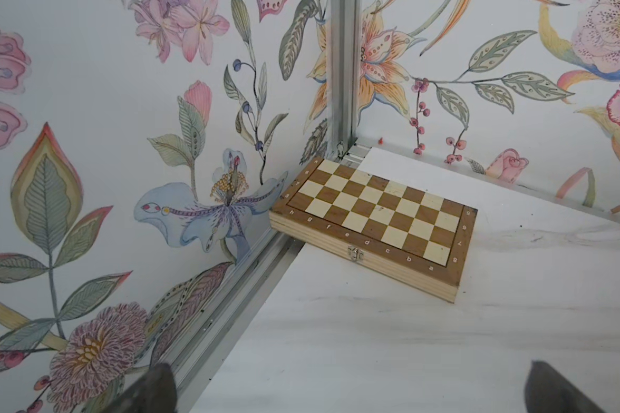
Is the gripper going to be short of the folded wooden chessboard at (377, 220) even after moving 0.1 m in the direction it points? Return a boolean.
Answer: True
sideways offset the folded wooden chessboard at (377, 220) vs gripper
Give it in m.
Answer: The horizontal offset in the image from the tool tip to the folded wooden chessboard at (377, 220) is 0.030 m to the right.
